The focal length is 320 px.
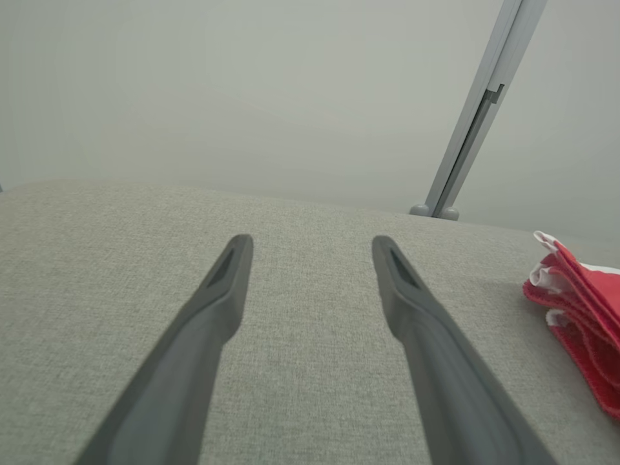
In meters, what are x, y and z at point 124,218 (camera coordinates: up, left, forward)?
(0.014, 0.179, 0.310)

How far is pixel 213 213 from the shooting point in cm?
33.7

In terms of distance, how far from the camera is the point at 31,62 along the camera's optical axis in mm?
565

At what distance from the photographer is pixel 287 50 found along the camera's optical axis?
1.751ft

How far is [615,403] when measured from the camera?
18.6 cm

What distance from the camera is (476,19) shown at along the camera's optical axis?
48.8 centimetres

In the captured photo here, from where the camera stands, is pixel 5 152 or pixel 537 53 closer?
pixel 537 53

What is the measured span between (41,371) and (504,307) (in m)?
0.33

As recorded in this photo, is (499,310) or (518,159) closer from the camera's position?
(499,310)

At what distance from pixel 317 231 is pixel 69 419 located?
23.3 cm

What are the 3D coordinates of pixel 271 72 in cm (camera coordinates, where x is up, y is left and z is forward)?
(28.6, 6.8, 55.6)

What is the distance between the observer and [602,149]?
598 millimetres

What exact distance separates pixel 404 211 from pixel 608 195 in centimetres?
45.6

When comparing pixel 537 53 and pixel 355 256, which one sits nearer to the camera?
pixel 355 256

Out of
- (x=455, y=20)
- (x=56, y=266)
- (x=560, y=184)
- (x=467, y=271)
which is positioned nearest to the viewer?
(x=56, y=266)

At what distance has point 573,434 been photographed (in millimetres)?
178

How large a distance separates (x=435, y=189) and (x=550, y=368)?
508 mm

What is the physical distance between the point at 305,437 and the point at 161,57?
2.051ft

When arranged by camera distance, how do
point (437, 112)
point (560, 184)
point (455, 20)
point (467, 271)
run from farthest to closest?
point (560, 184) → point (437, 112) → point (455, 20) → point (467, 271)

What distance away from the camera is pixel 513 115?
22.67 inches

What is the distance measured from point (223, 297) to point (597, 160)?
2.742 ft

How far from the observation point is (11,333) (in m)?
0.20

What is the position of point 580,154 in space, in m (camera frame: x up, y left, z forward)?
(0.161, -0.557, 0.608)
